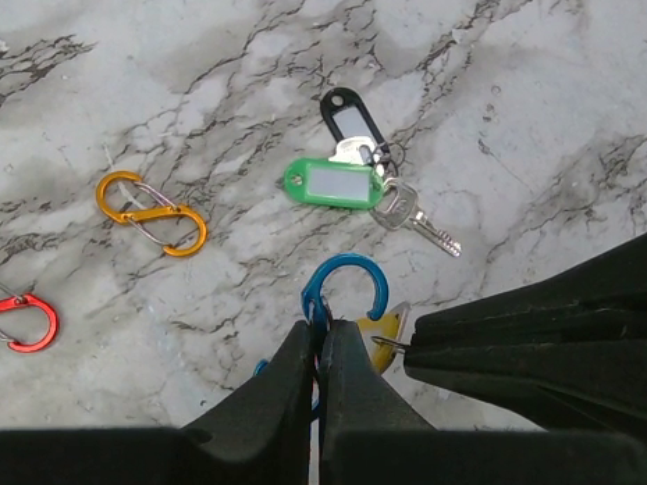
(1) How far apart are the blue clip at (345,292) and the orange clip at (152,213) in real space, point to point? Report lengths in inches. Round it. Digits only.
Solution: 4
(2) Give the depth of the green key at (338,184) relative to the camera. Report lengths in inches. Round it. Digits only.
Solution: 10
(3) What's the distance between the surface at (642,325) and the green key at (338,184)? Report lengths in inches. Round it. Digits only.
Solution: 7
(4) Distance of the orange clip at (152,213) from the lens? Report lengths in inches. Round it. Digits only.
Solution: 10
(5) Report the depth difference of the surface at (240,332) with respect to the surface at (433,339). Report lengths in inches. Round it. Digits only.
Solution: 5
